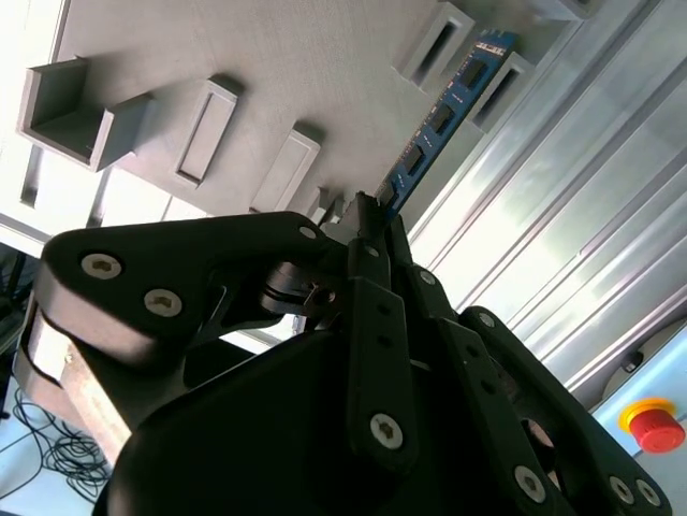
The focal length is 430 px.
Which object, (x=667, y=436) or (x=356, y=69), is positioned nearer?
(x=356, y=69)

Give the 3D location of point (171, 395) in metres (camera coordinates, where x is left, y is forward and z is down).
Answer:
(0.029, 0.071, 0.024)

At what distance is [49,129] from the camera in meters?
0.201

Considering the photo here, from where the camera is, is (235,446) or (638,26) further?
(638,26)

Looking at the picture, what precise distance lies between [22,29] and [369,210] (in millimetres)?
202

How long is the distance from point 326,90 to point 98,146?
112mm

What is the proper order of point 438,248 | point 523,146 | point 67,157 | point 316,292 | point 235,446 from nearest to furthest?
point 235,446 < point 316,292 < point 67,157 < point 523,146 < point 438,248

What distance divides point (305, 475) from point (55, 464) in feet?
6.401

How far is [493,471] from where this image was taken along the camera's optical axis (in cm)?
6.8

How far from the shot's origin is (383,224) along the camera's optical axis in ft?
0.497

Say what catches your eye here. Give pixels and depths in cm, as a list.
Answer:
- grey plastic holder block (216, 111): 21.4 cm

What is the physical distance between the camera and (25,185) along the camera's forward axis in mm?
254

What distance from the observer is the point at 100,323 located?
0.229 ft

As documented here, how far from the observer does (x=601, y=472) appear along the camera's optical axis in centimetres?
8.3

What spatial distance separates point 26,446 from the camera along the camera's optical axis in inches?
57.76

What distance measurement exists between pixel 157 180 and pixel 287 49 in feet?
0.341

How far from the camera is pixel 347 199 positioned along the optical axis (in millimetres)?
246

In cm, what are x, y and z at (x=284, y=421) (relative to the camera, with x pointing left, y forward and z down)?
(0.9, 6.7, 2.6)
